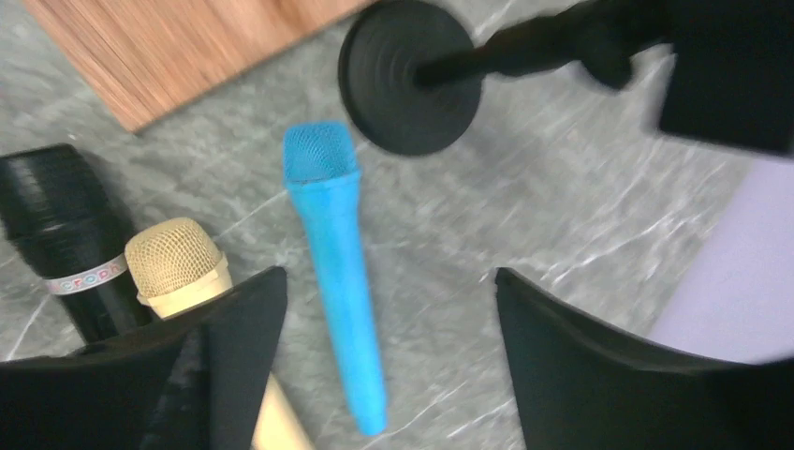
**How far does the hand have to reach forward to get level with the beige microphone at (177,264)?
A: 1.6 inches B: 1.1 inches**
A: 1.6 inches

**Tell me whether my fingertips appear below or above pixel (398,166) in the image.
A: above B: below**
B: below

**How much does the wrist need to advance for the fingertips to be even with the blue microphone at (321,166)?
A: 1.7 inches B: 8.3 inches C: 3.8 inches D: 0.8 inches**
C: 3.8 inches

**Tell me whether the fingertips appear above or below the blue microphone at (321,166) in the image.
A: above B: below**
B: below

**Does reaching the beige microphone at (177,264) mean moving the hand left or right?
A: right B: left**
B: left

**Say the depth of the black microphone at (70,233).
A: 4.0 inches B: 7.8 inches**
B: 7.8 inches

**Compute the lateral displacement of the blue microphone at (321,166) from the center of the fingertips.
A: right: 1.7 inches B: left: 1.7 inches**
B: left: 1.7 inches

